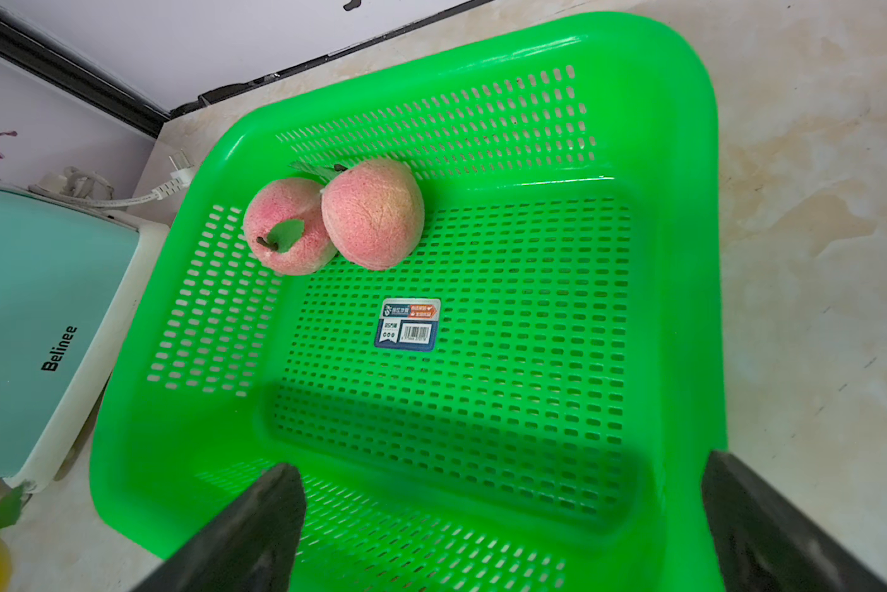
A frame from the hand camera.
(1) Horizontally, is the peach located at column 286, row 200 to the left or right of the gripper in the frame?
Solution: Left
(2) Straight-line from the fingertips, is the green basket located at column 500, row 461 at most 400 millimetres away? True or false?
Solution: True
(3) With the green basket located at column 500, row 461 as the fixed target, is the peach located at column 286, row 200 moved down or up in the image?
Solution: Down
